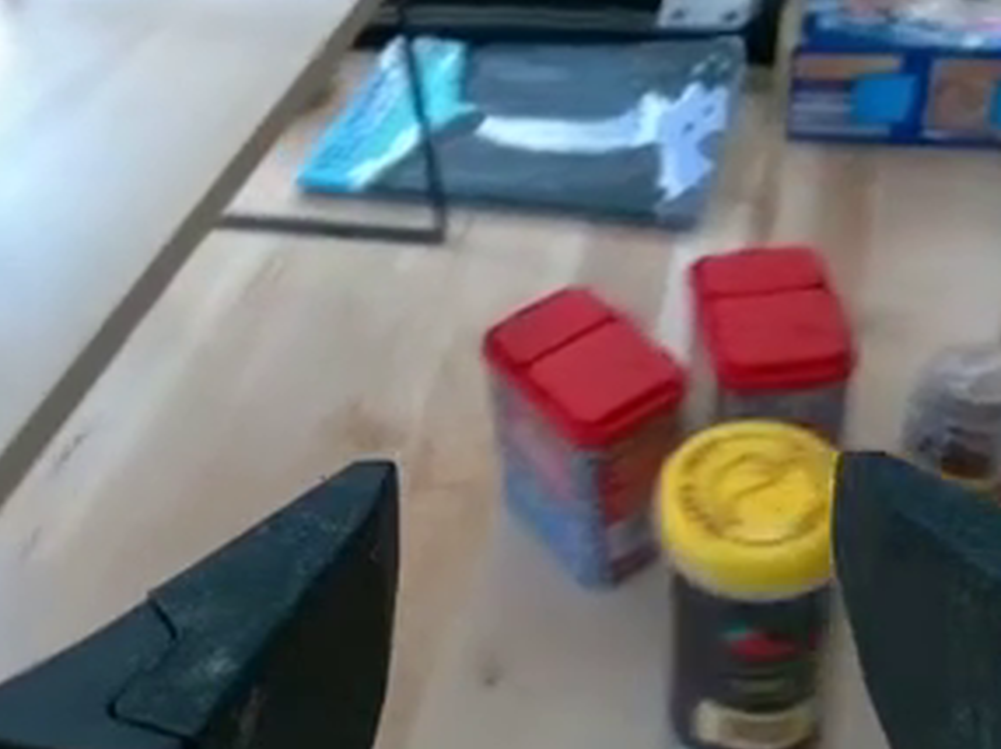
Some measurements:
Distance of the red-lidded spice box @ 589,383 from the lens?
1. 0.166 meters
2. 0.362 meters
2
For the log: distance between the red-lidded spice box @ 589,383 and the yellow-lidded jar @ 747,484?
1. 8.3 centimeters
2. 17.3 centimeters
1
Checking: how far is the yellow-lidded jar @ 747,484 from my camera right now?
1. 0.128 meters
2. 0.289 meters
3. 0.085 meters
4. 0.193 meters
2
